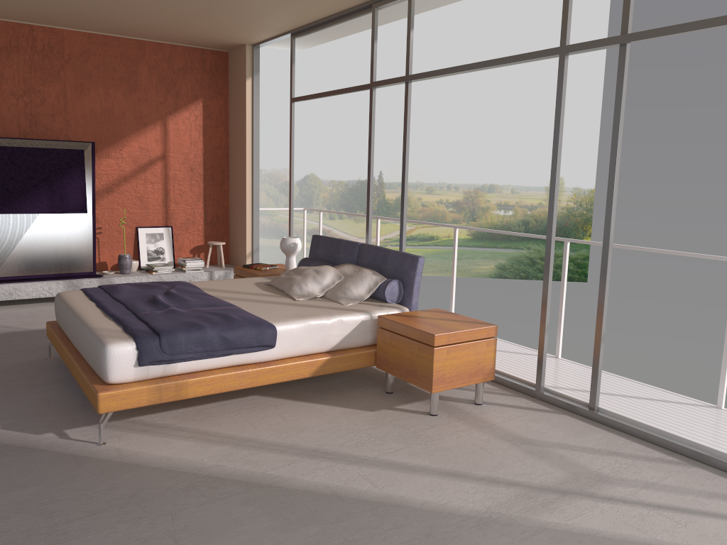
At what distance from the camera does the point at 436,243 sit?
25.0 meters

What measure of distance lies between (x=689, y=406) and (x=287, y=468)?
108 inches

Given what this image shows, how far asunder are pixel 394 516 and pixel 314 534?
0.39 metres

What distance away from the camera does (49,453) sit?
3.44 meters

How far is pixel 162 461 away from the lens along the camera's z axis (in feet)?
11.1

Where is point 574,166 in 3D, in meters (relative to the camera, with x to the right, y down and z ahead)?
(8.07, -4.05, 24.05)

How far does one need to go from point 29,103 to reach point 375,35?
419 cm

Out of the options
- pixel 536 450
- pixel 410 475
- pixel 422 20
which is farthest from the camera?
pixel 422 20

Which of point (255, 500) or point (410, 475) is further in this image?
point (410, 475)

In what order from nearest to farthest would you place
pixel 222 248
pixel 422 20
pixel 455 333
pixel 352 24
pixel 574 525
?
pixel 574 525
pixel 455 333
pixel 352 24
pixel 222 248
pixel 422 20

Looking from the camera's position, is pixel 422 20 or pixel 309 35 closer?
pixel 309 35

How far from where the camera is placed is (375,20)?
5.84 meters

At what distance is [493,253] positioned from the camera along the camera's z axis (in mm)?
24838

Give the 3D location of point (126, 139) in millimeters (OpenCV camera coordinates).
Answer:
(-2965, -1667, 7884)

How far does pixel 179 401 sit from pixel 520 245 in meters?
21.8

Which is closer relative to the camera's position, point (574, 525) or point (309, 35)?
point (574, 525)

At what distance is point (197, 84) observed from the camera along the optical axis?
8.28 m

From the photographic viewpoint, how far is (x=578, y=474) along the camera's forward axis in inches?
132

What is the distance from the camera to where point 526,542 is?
2.71 meters

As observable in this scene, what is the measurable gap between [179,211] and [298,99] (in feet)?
7.76

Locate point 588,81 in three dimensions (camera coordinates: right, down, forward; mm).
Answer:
(8407, -7159, 23556)

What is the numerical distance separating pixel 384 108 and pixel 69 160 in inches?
727

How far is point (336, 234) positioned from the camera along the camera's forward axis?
2535 cm
